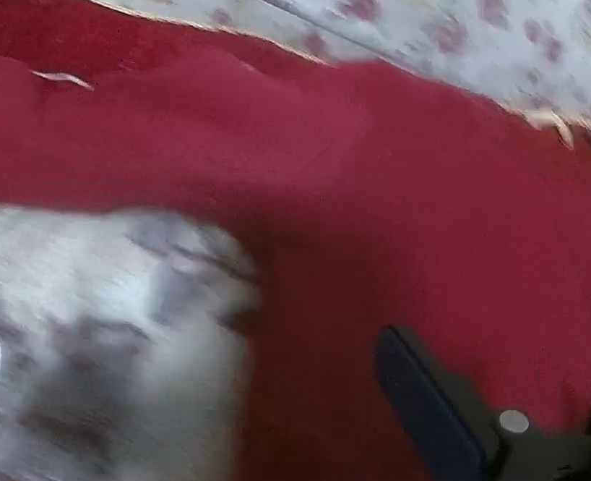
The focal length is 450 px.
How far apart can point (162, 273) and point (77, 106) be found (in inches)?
5.41

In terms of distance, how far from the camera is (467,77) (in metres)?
0.345

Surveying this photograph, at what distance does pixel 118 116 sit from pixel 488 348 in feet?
0.745

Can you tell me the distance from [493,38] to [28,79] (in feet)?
1.203

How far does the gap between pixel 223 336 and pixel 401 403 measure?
0.301ft

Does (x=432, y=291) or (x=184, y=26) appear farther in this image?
(x=184, y=26)

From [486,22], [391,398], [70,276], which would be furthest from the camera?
[486,22]

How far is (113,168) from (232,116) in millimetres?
70

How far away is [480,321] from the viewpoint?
18.8 centimetres

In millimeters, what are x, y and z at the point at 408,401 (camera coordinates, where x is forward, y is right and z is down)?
(99, 28, 38)

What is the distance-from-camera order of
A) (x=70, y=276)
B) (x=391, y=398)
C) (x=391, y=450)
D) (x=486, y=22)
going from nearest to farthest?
(x=391, y=398)
(x=391, y=450)
(x=70, y=276)
(x=486, y=22)

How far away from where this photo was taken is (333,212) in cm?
20.1

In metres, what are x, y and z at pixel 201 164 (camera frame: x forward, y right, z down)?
(0.202, -0.044, -0.035)

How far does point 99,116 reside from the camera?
0.234 metres

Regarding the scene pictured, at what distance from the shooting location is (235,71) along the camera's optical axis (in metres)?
0.243

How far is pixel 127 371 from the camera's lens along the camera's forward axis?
15.8 cm

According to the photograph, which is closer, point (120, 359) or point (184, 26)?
point (120, 359)

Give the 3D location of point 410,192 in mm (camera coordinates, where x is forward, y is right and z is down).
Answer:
(226, 60, -24)

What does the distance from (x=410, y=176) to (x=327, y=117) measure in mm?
58

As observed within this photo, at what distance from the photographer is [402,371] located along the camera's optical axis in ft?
0.339

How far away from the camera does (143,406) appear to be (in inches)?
6.03

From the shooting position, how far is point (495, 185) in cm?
25.1

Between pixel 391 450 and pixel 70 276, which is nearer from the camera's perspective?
pixel 391 450
